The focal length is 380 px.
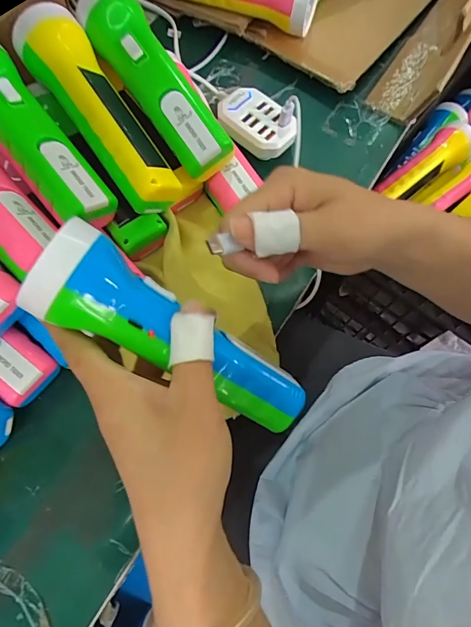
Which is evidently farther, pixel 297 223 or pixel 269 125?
pixel 269 125

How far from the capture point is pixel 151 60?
0.988ft

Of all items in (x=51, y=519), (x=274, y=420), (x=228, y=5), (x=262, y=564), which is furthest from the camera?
(x=228, y=5)

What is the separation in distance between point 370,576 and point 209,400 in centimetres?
23.8

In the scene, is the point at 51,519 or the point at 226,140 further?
the point at 226,140

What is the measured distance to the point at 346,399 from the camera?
39.5cm

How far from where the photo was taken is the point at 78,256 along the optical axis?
18.7cm

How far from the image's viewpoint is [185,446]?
0.172 meters

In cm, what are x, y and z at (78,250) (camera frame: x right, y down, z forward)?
(-7.7, -3.1, 18.7)

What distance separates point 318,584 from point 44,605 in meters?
0.200

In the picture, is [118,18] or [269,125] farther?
[269,125]

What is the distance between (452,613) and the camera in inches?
7.15

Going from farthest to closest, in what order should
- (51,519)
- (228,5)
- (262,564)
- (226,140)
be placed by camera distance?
(228,5) > (262,564) > (226,140) > (51,519)

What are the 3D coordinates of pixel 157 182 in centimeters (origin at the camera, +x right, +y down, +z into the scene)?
(-5.6, -9.4, 27.6)

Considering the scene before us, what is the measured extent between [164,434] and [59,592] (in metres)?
0.167

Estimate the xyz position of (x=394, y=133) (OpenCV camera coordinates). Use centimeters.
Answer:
(16.3, -18.4, 39.9)

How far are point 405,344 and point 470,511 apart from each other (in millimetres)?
492

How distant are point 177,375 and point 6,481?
7.01 inches

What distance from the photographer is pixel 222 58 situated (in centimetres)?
42.2

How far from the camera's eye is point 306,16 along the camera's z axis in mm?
403

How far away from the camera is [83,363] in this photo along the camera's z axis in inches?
7.24

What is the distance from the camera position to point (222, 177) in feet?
1.051

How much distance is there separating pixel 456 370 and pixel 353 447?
0.487ft
